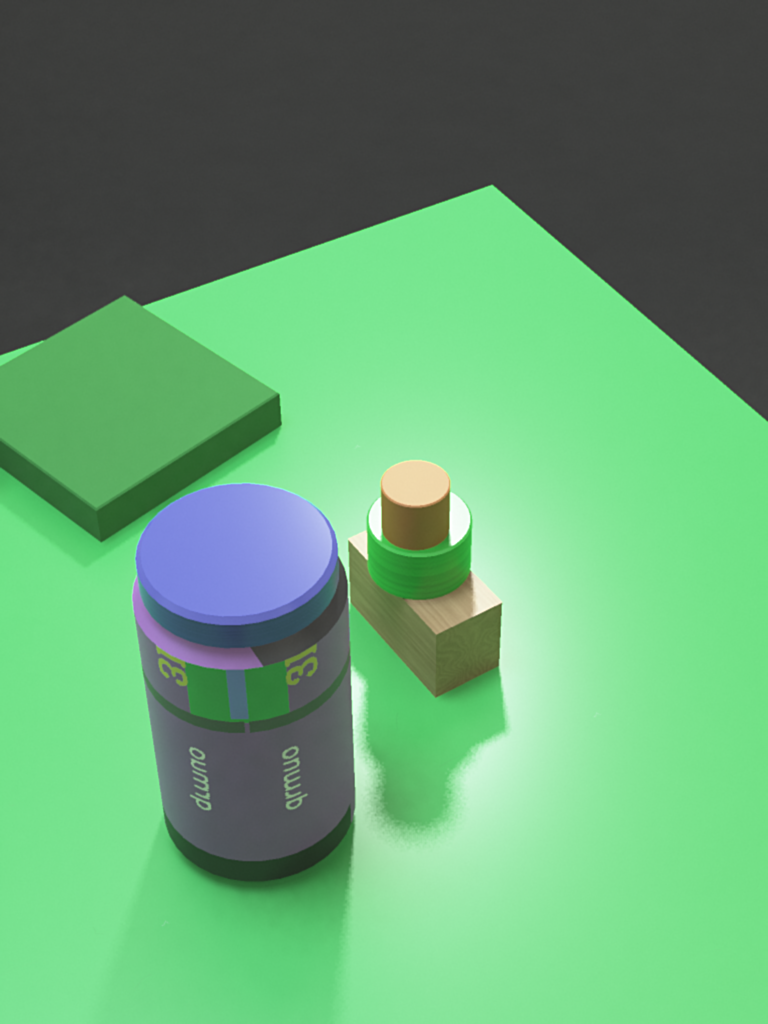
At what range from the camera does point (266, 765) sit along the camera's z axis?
2.109ft

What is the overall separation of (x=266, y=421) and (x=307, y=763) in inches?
10.28

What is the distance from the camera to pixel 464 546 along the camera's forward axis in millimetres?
740

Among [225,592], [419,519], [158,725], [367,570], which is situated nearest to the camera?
[225,592]

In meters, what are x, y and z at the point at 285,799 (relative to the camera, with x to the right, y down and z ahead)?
(-0.035, 0.102, 0.659)

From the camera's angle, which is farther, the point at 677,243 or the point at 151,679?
the point at 677,243

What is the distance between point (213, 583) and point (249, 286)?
388 mm

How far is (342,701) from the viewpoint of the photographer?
0.653 meters

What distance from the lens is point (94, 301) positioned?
7.492ft

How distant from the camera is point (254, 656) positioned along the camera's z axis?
60.9cm

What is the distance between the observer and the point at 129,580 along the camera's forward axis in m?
0.812

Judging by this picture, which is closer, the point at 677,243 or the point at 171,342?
the point at 171,342

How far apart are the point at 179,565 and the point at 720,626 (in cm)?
27.4

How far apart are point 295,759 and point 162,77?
2172 millimetres

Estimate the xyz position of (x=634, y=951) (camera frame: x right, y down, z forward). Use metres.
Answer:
(0.091, 0.159, 0.671)

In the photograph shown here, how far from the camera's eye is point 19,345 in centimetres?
222.1

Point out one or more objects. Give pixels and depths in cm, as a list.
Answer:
- box (124,416): 86.1 cm
- cylinder (415,505): 71.5 cm

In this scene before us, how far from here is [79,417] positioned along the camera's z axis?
861 millimetres
